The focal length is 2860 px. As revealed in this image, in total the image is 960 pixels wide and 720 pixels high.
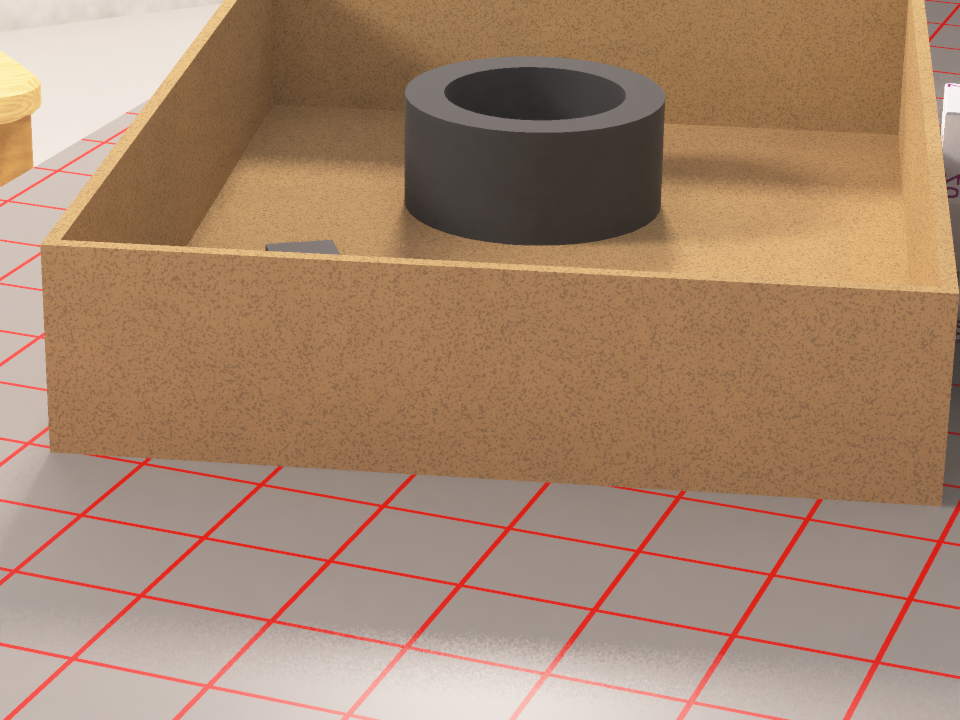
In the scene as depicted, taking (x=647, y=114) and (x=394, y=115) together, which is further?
(x=394, y=115)

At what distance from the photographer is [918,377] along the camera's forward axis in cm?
92.4

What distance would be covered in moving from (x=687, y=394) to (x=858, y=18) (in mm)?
399

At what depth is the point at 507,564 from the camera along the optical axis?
2.940ft

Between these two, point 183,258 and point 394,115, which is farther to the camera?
point 394,115

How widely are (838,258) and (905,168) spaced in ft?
0.28

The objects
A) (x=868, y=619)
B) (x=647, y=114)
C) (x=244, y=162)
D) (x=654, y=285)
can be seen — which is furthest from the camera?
(x=244, y=162)

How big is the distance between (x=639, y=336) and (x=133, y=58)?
3170 mm

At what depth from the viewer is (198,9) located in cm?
427.1

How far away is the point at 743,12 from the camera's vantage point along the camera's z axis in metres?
1.29

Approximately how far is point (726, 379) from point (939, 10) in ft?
2.08

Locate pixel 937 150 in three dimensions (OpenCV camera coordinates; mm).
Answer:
(168, -77, 1049)

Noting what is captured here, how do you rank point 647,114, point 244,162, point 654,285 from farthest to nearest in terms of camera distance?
point 244,162
point 647,114
point 654,285

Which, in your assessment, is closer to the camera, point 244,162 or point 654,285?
point 654,285

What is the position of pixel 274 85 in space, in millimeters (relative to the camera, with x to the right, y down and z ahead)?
(-96, -128, 1328)

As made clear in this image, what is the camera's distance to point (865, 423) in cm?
93.3

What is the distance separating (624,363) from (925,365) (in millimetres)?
97

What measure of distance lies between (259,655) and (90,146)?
1.607 ft

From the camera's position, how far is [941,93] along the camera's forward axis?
137.5 cm

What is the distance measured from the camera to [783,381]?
930 millimetres

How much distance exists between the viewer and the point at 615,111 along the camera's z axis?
1168mm

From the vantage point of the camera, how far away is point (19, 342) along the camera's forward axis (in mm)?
1062

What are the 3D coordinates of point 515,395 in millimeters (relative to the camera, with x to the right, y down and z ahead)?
(12, 12, 943)
